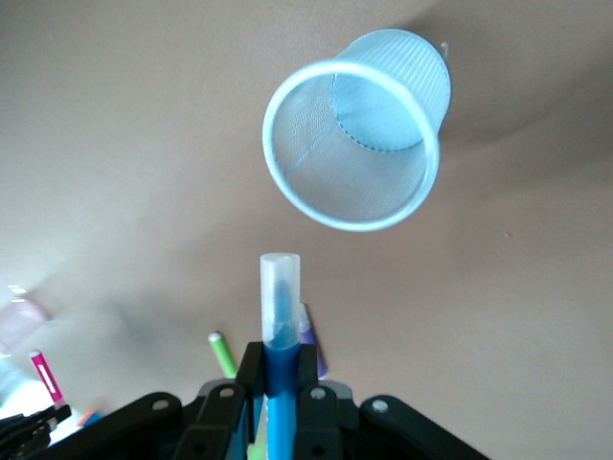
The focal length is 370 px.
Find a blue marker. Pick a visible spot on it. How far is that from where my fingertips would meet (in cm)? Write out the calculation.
Where the fingertips would meet: at (284, 366), depth: about 16.4 cm
Blue marker: at (280, 268), depth: about 14.2 cm
Forward = object depth - fingertip depth = 14.2 - 16.4 = -2.2 cm
Right of the fingertips: about 0.0 cm
Down from the fingertips: about -4.5 cm
Total distance = sqrt(forward^2 + right^2 + down^2) = sqrt((-2.2)^2 + 0.0^2 + (-4.5)^2) = 5.0 cm
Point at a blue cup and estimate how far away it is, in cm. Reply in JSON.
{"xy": [351, 124], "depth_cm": 26.9}
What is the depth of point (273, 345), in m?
0.145
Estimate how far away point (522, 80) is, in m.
0.215
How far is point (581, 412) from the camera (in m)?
0.353
